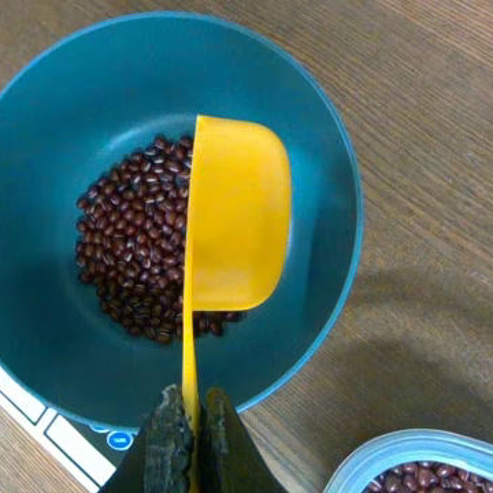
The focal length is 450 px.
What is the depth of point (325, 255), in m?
0.19
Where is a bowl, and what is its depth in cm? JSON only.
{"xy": [7, 163], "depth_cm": 20.7}
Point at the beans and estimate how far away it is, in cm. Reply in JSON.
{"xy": [125, 260], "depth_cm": 23.6}
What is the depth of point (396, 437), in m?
0.18
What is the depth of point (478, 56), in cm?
26.0
